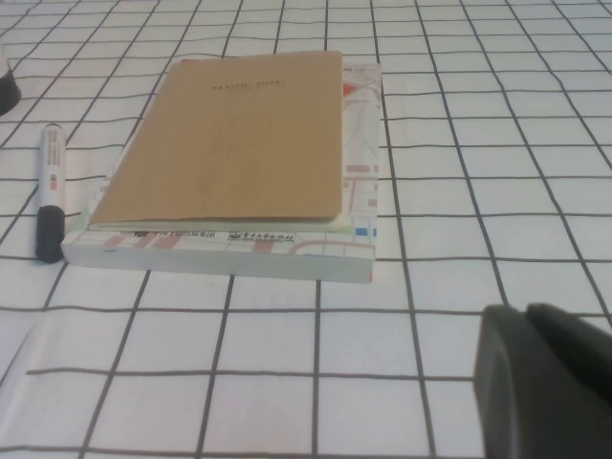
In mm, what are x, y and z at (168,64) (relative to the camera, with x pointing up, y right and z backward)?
(158, -119, -534)

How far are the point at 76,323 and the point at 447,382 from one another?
18.7 centimetres

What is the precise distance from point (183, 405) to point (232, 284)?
77 millimetres

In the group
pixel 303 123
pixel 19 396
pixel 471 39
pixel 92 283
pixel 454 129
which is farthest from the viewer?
pixel 471 39

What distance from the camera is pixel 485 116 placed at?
44.0 centimetres

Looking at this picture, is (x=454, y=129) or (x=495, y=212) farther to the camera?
(x=454, y=129)

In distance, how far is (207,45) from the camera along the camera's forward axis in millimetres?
563

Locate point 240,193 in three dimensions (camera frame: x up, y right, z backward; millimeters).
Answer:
(25, -34, -335)

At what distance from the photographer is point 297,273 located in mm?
315

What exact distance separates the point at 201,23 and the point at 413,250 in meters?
0.40

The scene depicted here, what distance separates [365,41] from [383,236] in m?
0.28

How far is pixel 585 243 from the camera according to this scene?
1.081ft

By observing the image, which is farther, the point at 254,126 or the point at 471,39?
the point at 471,39

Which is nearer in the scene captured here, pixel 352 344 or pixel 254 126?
pixel 352 344

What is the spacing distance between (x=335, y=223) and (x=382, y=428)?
115 mm

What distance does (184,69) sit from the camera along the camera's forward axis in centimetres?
47.0

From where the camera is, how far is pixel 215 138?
15.08 inches

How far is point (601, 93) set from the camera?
0.46 metres

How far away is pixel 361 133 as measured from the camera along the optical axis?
39.8cm

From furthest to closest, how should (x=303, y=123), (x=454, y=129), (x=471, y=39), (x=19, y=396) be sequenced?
(x=471, y=39) → (x=454, y=129) → (x=303, y=123) → (x=19, y=396)

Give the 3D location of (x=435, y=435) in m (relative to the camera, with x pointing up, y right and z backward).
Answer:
(-0.084, 0.058, -0.244)

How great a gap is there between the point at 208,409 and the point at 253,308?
0.06 metres

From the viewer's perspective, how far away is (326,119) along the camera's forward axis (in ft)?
1.28
